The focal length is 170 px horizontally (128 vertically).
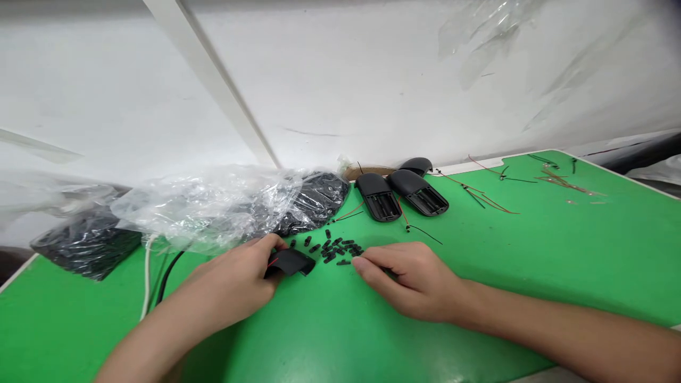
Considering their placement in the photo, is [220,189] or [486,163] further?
[486,163]

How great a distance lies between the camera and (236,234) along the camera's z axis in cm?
24.7

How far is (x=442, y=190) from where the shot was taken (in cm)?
34.5

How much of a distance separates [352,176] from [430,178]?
174mm

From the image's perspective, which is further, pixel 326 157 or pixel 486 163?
pixel 486 163

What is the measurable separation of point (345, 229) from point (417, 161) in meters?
0.256

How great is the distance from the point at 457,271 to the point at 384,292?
0.148 metres

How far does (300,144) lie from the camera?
11.84 inches

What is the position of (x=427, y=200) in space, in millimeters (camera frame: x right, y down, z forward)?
(156, 22, 314)

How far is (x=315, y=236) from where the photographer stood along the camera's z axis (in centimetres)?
28.0

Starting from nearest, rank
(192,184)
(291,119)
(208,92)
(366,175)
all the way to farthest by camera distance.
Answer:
(208,92)
(192,184)
(291,119)
(366,175)

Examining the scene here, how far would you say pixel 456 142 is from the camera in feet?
1.288

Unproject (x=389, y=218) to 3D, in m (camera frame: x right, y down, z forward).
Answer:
(0.076, 0.061, 0.287)

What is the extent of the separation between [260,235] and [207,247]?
0.065 m

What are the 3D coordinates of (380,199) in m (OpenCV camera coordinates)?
(0.068, 0.020, 0.317)

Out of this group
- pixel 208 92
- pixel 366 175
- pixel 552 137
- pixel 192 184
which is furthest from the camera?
pixel 552 137

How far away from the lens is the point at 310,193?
30.3 cm

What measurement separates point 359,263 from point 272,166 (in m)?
0.253

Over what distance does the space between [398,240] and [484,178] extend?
28.1cm

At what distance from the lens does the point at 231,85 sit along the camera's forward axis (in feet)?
0.654

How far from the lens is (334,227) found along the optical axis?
11.47 inches

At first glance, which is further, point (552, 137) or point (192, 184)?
point (552, 137)

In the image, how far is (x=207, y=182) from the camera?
0.765ft
